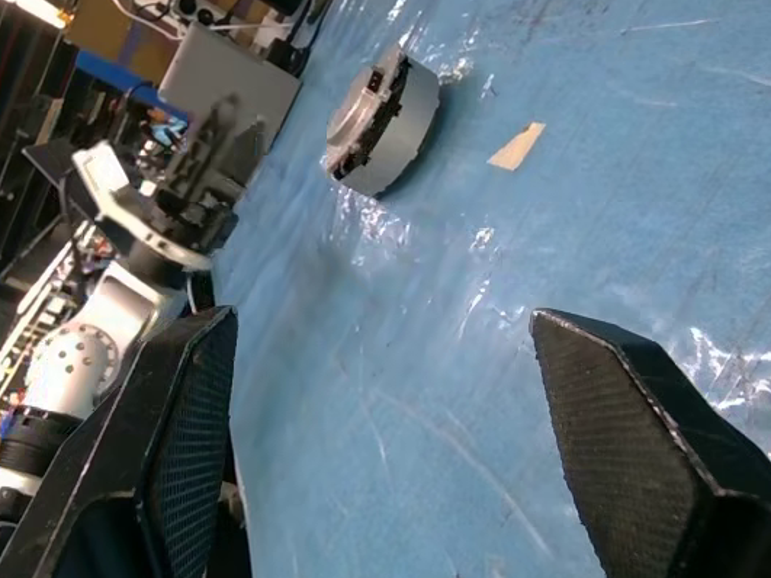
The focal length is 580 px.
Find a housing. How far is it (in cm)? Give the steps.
Pixel: (381, 124)
Endpoints: (345, 186), (418, 62)
Size in the image = √((418 - 345)² + (186 - 62)²) = 144 px
Actual size ≈ 8.7 cm
Depth = focal length · actual size / size in the image = 580 · 8.7 / 144 = 35.0 cm
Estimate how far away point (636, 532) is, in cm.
7.1
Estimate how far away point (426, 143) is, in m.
0.36
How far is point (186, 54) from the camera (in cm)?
80.2
